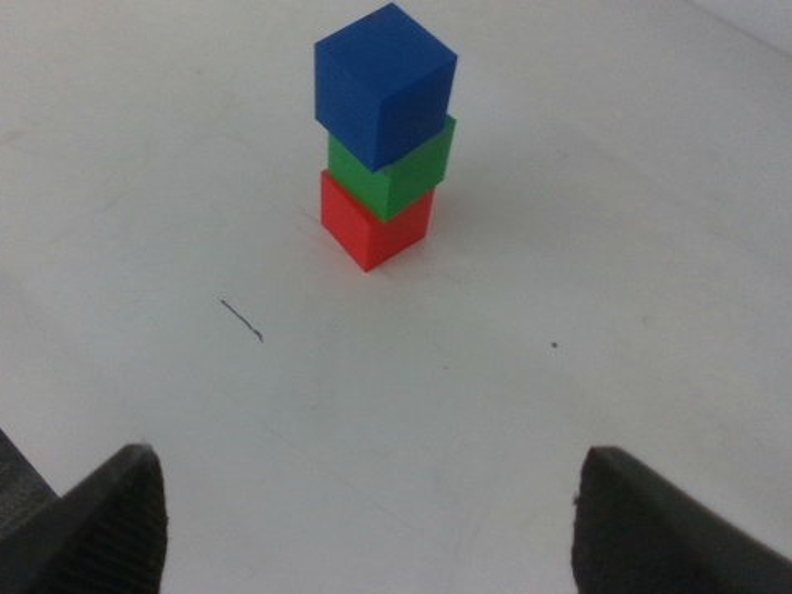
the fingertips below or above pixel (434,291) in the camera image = below
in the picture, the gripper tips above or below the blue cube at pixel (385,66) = below
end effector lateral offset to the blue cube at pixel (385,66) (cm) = 1.8 to the right
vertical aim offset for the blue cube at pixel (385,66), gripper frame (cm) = 4.9 up
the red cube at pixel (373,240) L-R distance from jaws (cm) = 1.7 to the right
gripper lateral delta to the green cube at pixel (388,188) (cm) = 2.3 to the right
